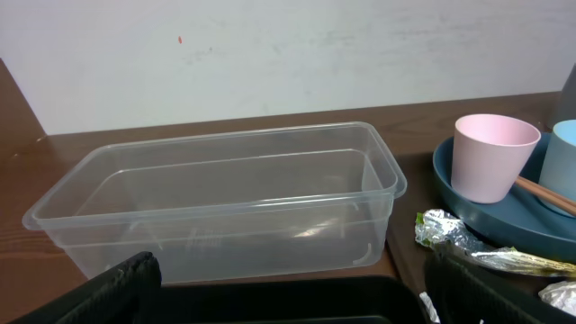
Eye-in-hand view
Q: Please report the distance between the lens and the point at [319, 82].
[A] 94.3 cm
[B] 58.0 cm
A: B
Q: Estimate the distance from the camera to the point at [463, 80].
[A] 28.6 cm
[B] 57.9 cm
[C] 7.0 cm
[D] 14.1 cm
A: B
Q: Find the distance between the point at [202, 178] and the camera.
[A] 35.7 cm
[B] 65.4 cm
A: A
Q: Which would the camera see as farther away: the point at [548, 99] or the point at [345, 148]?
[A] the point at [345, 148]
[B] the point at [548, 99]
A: B
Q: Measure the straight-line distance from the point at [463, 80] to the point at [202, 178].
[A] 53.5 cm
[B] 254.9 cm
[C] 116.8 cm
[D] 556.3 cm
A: A
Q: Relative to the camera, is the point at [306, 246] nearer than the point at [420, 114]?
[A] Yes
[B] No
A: A
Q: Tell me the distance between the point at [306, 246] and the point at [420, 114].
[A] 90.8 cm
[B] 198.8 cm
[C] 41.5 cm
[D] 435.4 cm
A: C
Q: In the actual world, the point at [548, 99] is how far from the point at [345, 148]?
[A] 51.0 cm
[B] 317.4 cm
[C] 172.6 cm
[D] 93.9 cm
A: A
